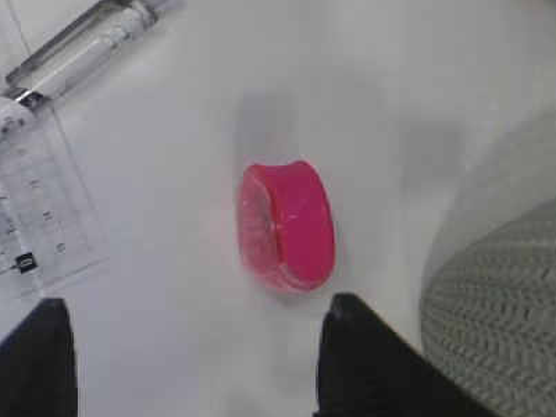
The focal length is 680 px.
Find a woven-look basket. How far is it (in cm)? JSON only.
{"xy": [521, 313], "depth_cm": 18.0}
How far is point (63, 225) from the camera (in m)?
0.209
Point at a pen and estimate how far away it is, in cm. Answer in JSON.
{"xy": [57, 67], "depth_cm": 20.5}
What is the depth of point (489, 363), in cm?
19.1
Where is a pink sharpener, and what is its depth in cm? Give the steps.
Pixel: (284, 213)
Opposite edges: (281, 165), (290, 293)
Size in the image = sqrt((290 - 281)^2 + (293 - 165)^2) = 128 px
Real size ≈ 3.8 cm
Distance = focal length * real size / size in the image = 680 * 3.8 / 128 = 20.2 cm
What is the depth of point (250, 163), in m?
0.228
